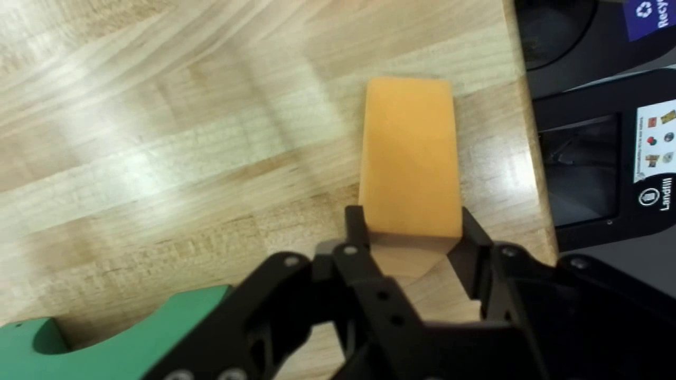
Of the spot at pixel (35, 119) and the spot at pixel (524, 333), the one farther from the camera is the spot at pixel (35, 119).
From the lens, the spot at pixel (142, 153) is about 20.6 cm away.
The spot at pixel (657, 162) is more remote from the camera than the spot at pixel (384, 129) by 50.4 cm.
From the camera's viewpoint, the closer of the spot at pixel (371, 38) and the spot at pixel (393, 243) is the spot at pixel (393, 243).
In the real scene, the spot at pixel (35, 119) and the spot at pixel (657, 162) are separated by 84.2 cm, point to point.
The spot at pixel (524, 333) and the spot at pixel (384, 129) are 9.6 cm apart.
